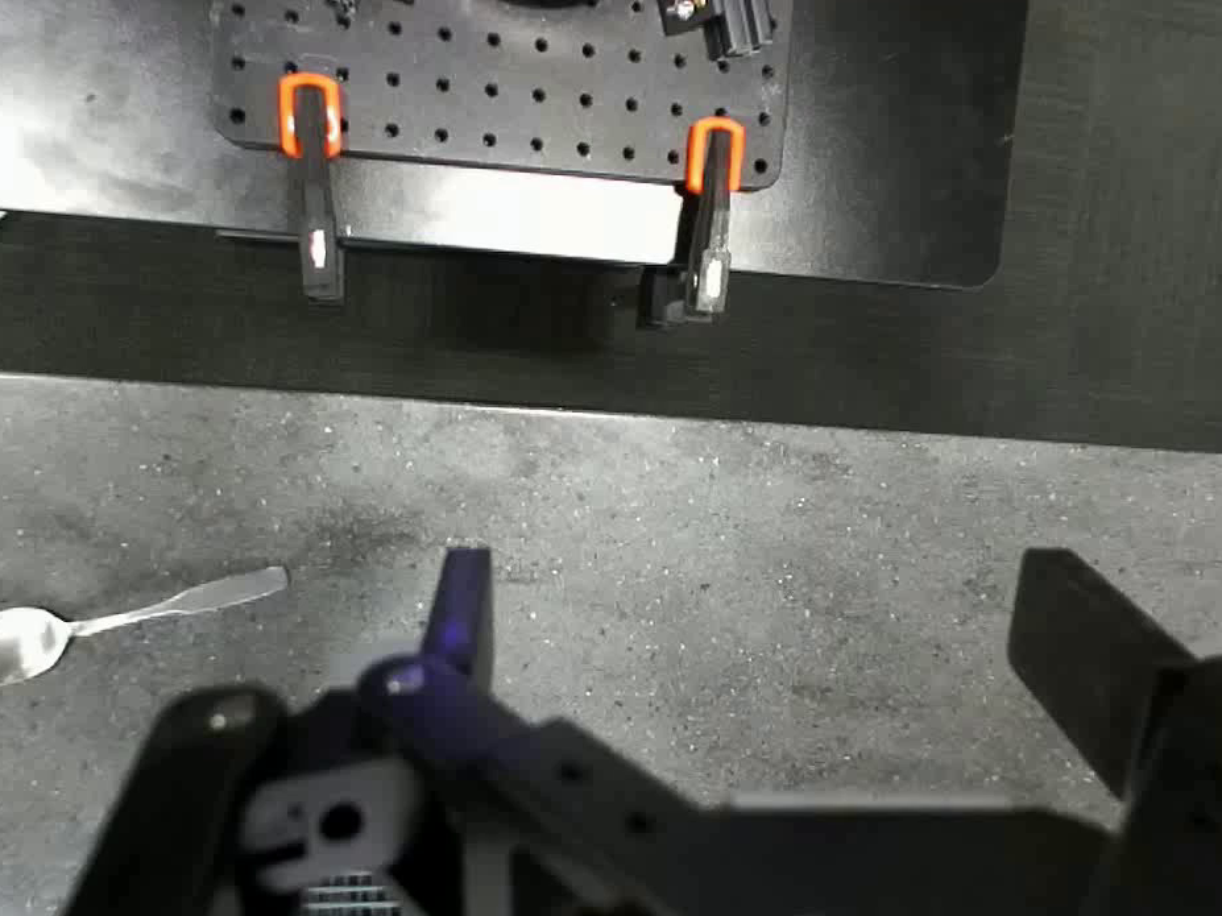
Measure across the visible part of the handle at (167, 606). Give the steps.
Actual size ≈ 11.2 cm
Edges: (71, 631), (288, 577)
Size in pixels = sqrt((288 - 71)^2 + (631 - 577)^2) = 224 px
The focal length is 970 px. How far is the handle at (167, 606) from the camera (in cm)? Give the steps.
Depth = focal length * actual size / size in pixels = 970 * 11.2 / 224 = 48.5 cm
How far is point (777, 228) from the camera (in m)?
0.522
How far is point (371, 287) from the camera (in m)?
1.294
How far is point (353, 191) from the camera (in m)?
0.462
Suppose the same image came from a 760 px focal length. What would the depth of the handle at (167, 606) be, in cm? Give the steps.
Depth = focal length * actual size / size in pixels = 760 * 11.2 / 224 = 38.0 cm
